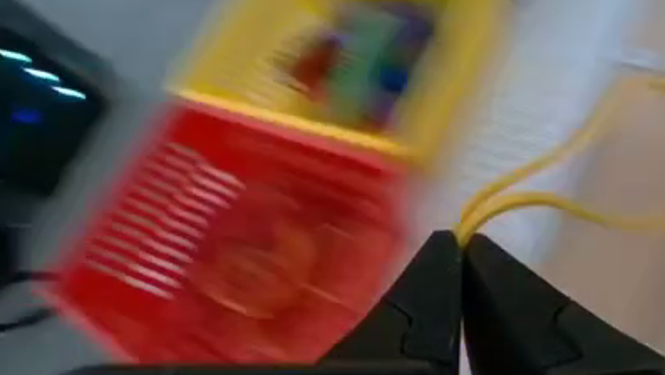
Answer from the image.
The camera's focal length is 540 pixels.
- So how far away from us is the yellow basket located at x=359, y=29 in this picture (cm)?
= 29.4
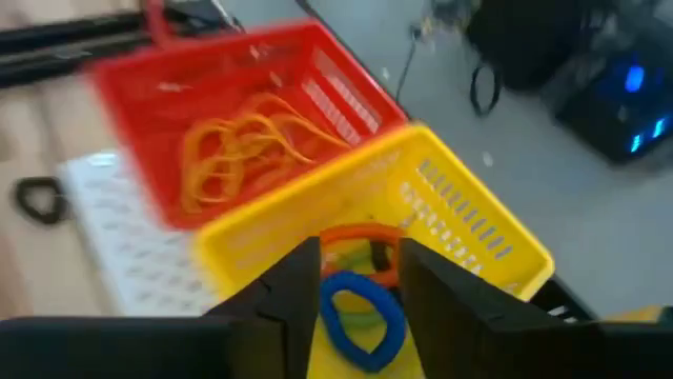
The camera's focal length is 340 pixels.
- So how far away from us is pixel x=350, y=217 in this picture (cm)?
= 23.1
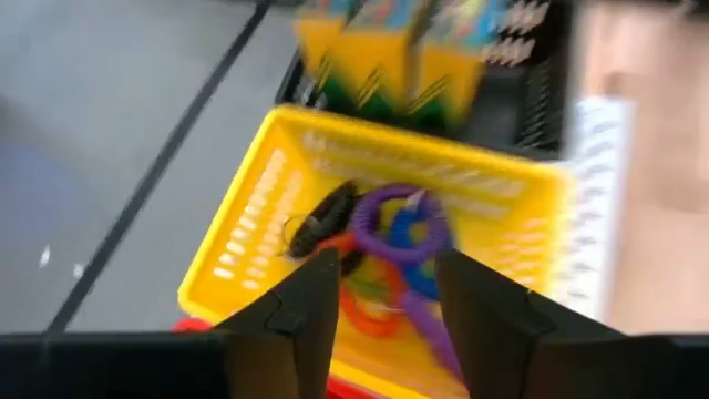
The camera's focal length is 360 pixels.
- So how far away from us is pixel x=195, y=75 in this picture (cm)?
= 161.3
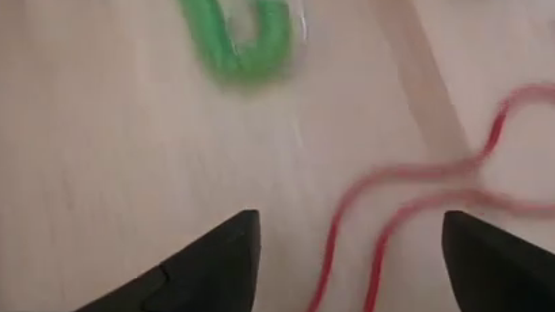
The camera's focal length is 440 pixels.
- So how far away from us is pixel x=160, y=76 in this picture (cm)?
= 13.3
